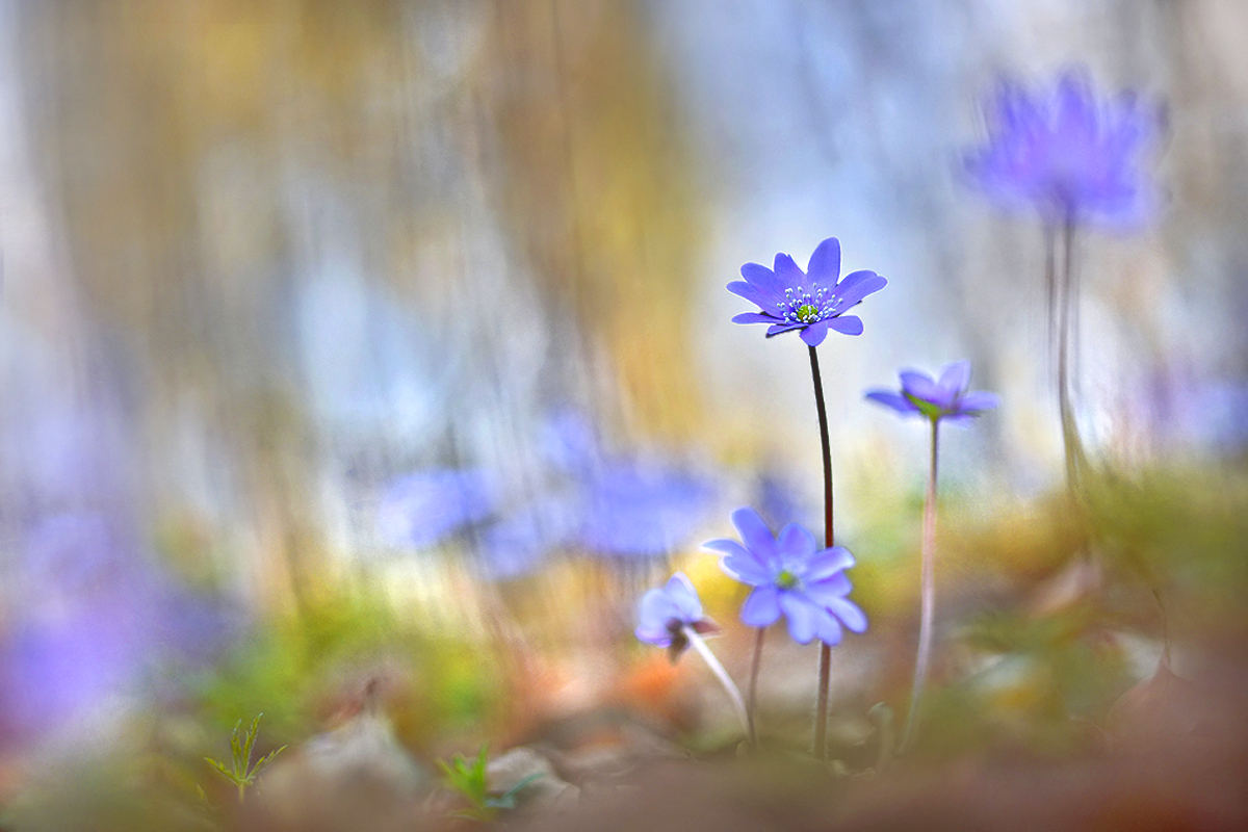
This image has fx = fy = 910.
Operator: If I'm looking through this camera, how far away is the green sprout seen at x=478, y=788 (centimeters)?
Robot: Approx. 16.4 centimeters
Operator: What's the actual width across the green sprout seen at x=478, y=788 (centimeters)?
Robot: Approx. 1.4 centimeters
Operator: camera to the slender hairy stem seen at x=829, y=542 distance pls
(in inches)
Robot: Approx. 6.5 inches
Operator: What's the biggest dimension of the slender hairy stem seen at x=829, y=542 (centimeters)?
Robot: Approx. 7.2 centimeters
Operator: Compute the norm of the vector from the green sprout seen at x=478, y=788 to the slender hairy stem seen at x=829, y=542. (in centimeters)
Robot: Approx. 7.7 centimeters
